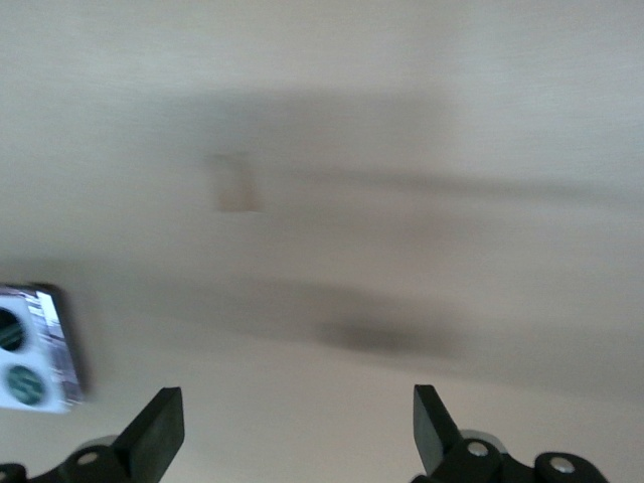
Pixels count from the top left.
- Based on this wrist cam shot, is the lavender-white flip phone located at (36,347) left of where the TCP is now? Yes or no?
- yes
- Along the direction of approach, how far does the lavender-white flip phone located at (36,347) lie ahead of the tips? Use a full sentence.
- Depth-wise, along the approach, the lavender-white flip phone located at (36,347) lies in front of the fingers by 7.3 centimeters.
